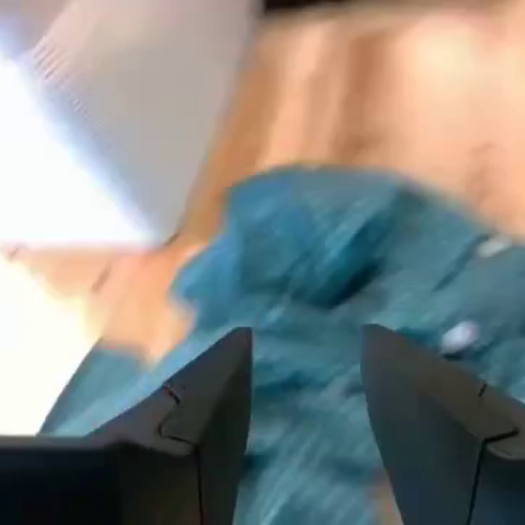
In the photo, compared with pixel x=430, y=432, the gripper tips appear higher.
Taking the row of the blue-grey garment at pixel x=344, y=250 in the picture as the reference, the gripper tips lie below it.
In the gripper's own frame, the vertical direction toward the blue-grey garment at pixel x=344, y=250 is down.
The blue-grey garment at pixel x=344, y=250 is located 0.164 meters from the end effector's fingertips.
